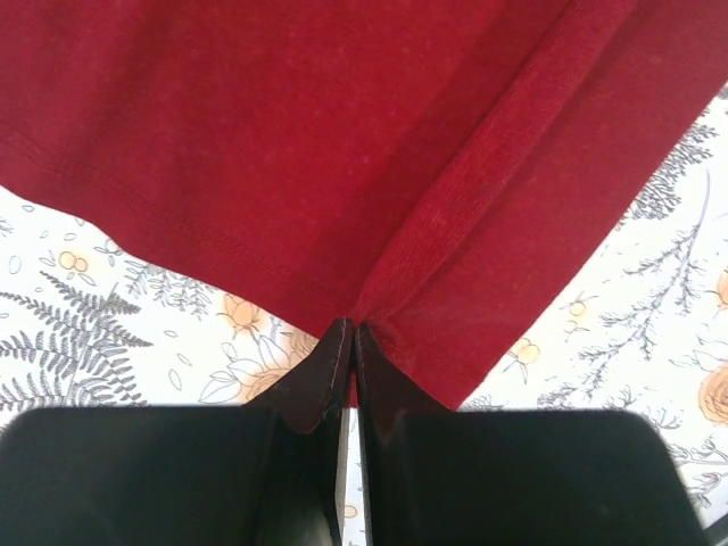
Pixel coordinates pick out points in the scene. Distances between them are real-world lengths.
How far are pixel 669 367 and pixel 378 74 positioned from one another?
0.188 m

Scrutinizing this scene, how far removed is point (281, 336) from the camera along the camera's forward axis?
8.40 inches

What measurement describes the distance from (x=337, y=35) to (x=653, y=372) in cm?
20.6

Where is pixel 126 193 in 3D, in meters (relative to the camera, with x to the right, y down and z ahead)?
(-0.099, -0.036, 0.191)

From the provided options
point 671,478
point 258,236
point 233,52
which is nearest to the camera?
point 671,478

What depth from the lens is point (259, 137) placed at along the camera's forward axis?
18.1 centimetres

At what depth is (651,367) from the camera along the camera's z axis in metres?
0.209

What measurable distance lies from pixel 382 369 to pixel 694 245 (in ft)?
0.551

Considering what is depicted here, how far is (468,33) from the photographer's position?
6.39 inches

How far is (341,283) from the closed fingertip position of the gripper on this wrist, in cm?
5.4

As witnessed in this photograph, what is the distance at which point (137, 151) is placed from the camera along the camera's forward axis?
18.5 centimetres

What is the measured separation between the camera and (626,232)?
188 millimetres

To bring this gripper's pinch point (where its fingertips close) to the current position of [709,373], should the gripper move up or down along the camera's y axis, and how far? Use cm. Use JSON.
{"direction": "down", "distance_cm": 2.8}

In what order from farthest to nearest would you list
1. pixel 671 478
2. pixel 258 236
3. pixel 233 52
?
pixel 258 236 → pixel 233 52 → pixel 671 478

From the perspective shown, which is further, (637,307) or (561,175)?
(637,307)

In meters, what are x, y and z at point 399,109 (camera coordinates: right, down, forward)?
(0.018, -0.066, 0.174)

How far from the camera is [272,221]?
0.193 meters

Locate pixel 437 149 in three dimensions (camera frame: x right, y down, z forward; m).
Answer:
(0.033, -0.051, 0.178)

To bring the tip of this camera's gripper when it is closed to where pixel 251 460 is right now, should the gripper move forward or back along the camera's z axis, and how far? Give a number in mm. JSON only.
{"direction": "back", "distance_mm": 118}

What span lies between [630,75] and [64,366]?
284 mm

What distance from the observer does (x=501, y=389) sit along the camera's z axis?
0.217m

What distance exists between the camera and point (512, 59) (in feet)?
0.536

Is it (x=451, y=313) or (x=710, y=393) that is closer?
(x=451, y=313)

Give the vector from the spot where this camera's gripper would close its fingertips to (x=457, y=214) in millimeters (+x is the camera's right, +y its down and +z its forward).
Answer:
(39, -41, 16)

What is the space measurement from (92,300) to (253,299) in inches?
3.10

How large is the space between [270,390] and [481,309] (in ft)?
0.419

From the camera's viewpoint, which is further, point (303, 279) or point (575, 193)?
point (303, 279)
